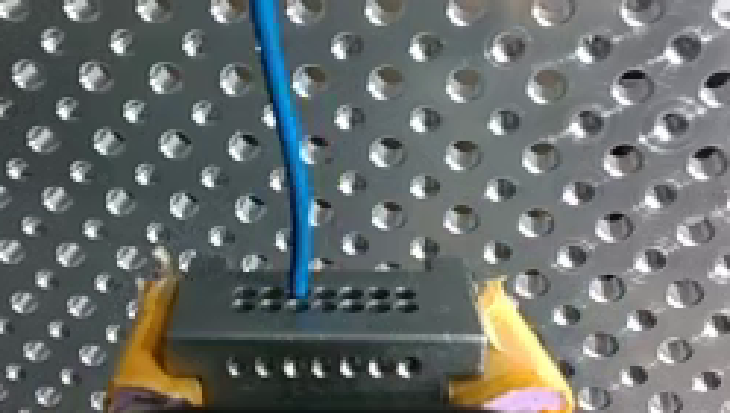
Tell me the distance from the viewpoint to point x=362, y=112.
9.3 inches
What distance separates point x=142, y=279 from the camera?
10.7 inches
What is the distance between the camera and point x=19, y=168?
10.2 inches
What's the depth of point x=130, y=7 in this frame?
8.9 inches
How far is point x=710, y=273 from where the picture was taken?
9.6 inches
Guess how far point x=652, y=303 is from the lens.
9.9 inches
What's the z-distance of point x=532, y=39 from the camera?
8.6 inches
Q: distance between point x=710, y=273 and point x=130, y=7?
6.7 inches
